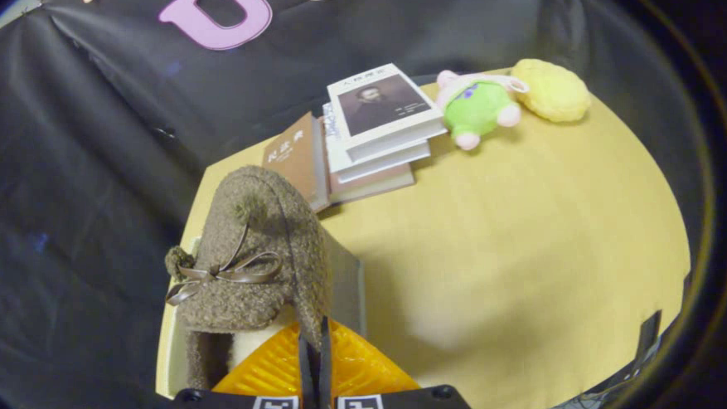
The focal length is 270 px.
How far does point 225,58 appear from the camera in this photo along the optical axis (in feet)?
2.09

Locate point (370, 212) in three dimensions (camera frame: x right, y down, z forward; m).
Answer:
(0.013, 0.016, 0.465)

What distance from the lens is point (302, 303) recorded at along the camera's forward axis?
0.12 m

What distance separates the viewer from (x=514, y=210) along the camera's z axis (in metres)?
0.38

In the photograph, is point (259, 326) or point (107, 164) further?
point (107, 164)

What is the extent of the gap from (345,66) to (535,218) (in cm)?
67.5

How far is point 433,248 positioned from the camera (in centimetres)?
39.2

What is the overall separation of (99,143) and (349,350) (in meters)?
1.02

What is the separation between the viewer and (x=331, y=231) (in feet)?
1.54

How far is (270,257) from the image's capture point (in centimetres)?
13.5

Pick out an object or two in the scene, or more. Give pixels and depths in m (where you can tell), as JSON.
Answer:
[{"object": "green plush toy", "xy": [477, 109], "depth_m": 0.411}, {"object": "yellow table", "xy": [527, 242], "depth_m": 0.343}, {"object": "clear grey panel", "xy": [346, 283]}, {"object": "brown fuzzy shoe", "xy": [254, 250]}, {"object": "yellow plush", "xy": [553, 88]}]

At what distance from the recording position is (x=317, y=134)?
1.837ft

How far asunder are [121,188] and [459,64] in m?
1.16

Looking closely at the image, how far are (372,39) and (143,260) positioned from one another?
1.04 m

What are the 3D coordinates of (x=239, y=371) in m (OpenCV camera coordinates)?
(-0.046, 0.076, 0.080)

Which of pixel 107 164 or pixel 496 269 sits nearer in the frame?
pixel 496 269

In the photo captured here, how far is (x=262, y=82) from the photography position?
72.9 cm

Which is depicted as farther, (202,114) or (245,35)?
(202,114)
